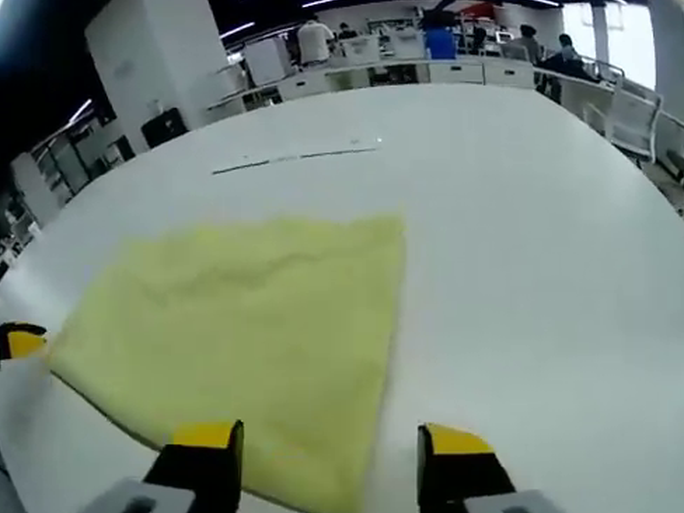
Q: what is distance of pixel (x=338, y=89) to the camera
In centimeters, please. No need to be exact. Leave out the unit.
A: 220
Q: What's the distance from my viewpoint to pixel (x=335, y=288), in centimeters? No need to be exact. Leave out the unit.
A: 20
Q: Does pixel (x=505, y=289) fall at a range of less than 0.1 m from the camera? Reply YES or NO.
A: NO
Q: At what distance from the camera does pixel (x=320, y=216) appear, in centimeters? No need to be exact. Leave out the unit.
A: 28
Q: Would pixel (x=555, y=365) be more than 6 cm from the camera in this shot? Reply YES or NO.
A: YES
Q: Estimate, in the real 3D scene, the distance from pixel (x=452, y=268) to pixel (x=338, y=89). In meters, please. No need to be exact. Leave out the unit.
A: 2.46
